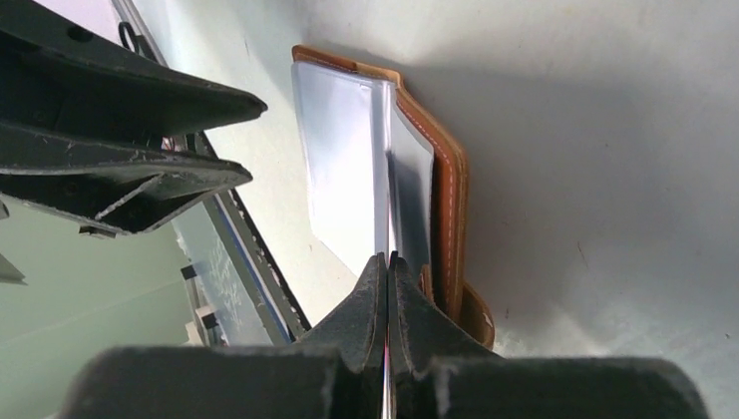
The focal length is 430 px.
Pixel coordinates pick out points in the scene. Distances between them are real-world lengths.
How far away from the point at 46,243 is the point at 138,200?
146.1 centimetres

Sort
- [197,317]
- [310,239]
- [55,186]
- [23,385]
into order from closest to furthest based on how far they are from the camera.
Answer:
[55,186] < [310,239] < [197,317] < [23,385]

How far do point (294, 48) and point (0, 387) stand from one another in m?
2.002

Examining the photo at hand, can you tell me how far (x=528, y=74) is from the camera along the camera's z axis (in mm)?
110

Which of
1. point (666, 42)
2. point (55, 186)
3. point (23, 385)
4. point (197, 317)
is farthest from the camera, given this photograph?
point (23, 385)

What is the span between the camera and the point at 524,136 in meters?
0.117

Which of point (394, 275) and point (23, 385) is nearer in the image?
point (394, 275)

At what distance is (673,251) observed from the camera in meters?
0.092

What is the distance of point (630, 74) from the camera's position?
8.9 centimetres

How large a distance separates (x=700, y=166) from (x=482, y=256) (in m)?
0.075

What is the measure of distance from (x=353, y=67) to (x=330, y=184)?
5.7 centimetres

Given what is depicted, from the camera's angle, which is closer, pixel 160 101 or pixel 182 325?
pixel 160 101

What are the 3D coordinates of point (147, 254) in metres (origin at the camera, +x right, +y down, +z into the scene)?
(-0.802, 0.165, 1.592)

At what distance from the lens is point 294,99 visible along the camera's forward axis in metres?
0.218

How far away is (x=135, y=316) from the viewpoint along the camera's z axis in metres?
1.707

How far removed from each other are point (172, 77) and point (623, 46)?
0.582 ft

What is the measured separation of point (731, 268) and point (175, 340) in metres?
2.086

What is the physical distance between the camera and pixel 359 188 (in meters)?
0.184

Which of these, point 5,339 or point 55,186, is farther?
point 5,339

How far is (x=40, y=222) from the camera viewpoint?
1334 mm

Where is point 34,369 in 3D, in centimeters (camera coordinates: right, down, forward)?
(-122.1, 58.5, 161.5)

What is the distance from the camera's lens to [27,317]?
1482 millimetres

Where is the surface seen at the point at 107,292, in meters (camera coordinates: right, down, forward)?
(-0.942, 0.300, 1.585)
